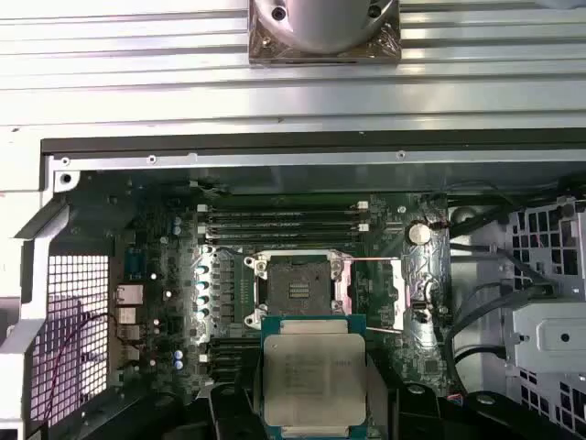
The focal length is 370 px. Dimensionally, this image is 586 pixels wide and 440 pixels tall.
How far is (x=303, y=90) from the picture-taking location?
1.251ft

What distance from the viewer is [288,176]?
28.4 centimetres

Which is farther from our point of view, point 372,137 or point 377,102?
point 377,102

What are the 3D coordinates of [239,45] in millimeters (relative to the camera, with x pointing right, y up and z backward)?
(-55, 191, -388)

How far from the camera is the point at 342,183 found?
312 millimetres

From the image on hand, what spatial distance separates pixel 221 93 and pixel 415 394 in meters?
0.35

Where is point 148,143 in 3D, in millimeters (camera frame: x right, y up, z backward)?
(-79, 45, -202)

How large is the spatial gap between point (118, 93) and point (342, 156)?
0.973 feet

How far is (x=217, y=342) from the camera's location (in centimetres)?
33.5

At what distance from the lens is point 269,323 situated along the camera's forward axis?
0.15 meters

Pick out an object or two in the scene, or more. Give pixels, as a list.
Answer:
- cpu cover [397,295]

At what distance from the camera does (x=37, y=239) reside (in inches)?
8.49

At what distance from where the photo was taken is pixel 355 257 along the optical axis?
342 mm

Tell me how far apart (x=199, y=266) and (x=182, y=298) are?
0.04m

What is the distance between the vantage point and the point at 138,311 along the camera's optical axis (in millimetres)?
321

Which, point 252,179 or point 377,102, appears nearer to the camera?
point 252,179

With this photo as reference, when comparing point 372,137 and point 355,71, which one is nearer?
point 372,137

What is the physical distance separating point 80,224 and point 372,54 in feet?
1.02
